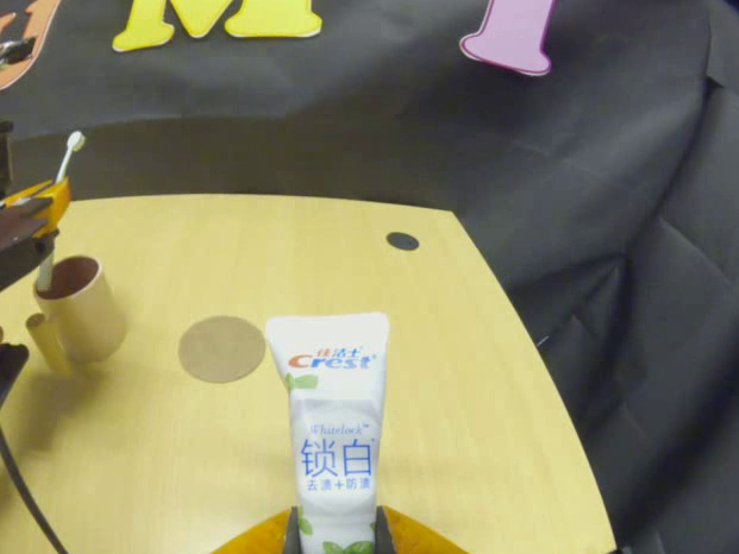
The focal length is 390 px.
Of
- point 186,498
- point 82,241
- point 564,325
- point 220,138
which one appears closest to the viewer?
point 186,498

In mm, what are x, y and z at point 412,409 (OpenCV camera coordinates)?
(43, 145, 349)

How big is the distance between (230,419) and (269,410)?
0.038 m

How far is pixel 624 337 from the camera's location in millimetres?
654

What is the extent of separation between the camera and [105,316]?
308 millimetres

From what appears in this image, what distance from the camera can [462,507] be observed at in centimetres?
26.6

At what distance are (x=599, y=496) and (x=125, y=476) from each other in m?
0.468

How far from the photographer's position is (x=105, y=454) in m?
0.238

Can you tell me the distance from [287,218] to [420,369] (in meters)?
0.371

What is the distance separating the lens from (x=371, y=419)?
0.120 m

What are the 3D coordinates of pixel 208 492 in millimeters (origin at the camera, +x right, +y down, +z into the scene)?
(-128, 190, 237)

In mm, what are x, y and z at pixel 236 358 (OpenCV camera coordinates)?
(-136, 91, 362)

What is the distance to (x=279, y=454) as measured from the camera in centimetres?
28.2

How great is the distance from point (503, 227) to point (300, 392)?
68.5 cm

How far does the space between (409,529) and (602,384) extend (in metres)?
0.787

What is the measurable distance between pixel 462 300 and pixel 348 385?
417 millimetres

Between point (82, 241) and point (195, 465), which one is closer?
point (195, 465)

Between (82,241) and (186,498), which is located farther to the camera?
(82,241)

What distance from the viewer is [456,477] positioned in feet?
0.956

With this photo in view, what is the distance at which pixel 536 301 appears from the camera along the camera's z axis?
0.807 m

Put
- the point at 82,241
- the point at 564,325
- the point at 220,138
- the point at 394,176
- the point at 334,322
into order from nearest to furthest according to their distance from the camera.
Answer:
the point at 334,322
the point at 82,241
the point at 220,138
the point at 394,176
the point at 564,325

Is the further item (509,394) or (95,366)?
(509,394)

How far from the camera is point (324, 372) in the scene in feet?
0.414
